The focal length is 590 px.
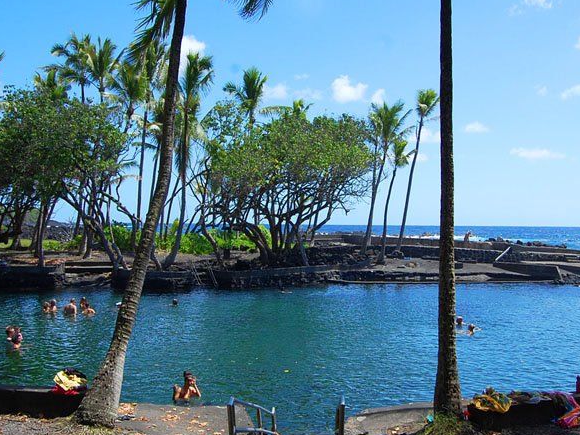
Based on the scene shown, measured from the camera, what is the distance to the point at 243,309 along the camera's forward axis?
26295mm

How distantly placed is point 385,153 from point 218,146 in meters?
16.6

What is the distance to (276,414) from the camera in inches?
477

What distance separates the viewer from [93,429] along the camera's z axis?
328 inches

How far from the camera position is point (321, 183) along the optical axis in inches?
1453

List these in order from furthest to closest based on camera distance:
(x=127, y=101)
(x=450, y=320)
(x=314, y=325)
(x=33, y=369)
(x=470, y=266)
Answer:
(x=470, y=266), (x=127, y=101), (x=314, y=325), (x=33, y=369), (x=450, y=320)

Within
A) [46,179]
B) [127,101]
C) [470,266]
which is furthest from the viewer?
[470,266]

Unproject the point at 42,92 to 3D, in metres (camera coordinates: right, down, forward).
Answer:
(-12.66, -6.41, 30.48)

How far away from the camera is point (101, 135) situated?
29.0 metres

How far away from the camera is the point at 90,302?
27.2 meters

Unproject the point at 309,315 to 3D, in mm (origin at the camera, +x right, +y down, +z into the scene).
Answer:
(821, 4079, 24983)

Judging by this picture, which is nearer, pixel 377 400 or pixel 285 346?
pixel 377 400

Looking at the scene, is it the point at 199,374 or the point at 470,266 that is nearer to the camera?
the point at 199,374

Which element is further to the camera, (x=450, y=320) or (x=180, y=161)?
(x=180, y=161)

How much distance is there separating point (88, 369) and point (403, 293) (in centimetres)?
2039

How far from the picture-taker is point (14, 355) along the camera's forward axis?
17.2 metres

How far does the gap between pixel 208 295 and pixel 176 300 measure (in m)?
3.48

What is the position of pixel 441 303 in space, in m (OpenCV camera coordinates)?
(2.19, 1.24, 8.60)

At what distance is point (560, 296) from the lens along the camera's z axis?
106 ft

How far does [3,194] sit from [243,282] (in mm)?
14456

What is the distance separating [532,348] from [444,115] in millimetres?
13163

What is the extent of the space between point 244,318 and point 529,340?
420 inches

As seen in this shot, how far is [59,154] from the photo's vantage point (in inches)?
1093
